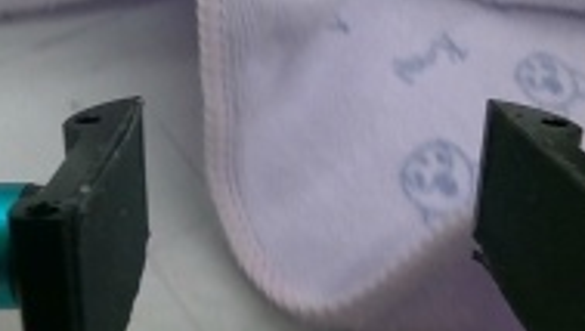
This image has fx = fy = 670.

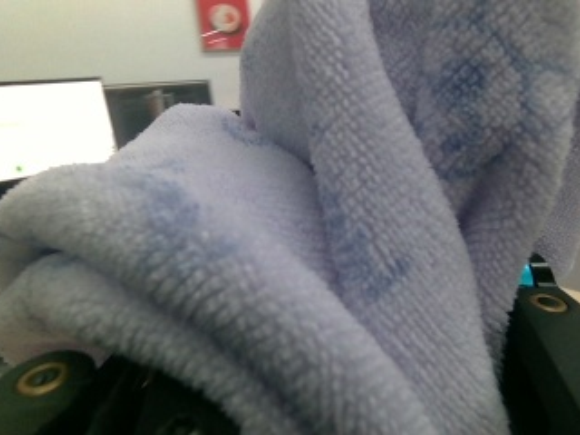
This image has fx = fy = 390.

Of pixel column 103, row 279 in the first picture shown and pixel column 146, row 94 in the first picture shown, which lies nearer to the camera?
Pixel column 103, row 279 in the first picture shown.
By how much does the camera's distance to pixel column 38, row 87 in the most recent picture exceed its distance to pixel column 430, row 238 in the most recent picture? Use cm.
About 140.9 cm.
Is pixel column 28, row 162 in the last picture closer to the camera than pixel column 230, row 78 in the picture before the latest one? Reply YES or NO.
NO.
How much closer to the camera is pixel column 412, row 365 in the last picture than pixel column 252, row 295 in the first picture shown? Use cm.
7.5 cm.
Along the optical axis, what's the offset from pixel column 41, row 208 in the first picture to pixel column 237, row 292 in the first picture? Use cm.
About 6.5 cm.
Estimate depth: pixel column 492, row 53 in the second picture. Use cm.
About 6.1 cm.
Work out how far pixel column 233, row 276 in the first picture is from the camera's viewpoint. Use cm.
About 13.4 cm.
